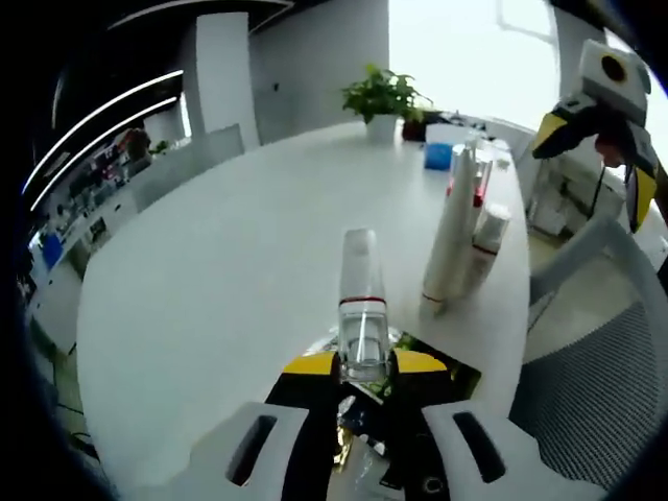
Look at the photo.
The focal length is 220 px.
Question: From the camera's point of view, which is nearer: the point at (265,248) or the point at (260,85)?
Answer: point at (265,248)

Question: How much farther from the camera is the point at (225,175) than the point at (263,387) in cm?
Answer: 49.6

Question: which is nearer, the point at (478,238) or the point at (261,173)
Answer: point at (478,238)

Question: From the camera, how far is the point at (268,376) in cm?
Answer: 18.4

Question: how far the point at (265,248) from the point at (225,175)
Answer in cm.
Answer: 55.3

